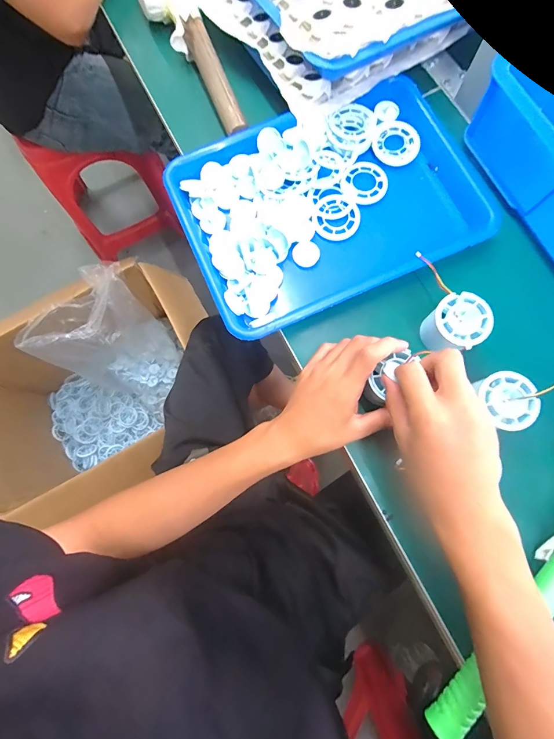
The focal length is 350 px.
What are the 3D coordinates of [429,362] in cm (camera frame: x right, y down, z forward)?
(12.8, -0.6, 29.1)

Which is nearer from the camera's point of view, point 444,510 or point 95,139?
point 444,510

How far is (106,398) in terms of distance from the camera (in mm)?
1064

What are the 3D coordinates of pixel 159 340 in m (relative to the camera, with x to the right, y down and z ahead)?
(-0.349, -0.087, 1.029)

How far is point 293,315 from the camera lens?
380 millimetres

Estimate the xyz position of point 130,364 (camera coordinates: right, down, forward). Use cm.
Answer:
(-42.4, -1.4, 100.2)

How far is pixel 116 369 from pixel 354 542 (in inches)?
31.37

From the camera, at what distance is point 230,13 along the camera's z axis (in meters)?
0.47

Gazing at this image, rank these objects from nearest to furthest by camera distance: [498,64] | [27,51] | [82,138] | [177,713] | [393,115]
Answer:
[177,713] → [498,64] → [393,115] → [27,51] → [82,138]

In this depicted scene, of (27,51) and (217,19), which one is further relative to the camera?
(27,51)

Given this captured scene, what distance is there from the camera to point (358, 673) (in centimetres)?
89.3

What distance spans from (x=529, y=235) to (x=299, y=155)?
0.29 metres

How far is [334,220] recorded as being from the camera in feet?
1.39

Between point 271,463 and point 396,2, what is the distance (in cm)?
53.1

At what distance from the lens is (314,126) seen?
0.43 m

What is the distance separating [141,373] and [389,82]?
84.5cm

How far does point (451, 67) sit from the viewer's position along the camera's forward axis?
47.5 centimetres

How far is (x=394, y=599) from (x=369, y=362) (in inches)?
35.47

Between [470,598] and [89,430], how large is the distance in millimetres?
1074

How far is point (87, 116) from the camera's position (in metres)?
0.76

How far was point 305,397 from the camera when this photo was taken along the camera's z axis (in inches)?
14.07

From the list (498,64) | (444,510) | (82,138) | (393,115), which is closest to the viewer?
(444,510)

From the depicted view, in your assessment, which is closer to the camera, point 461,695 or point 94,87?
point 461,695
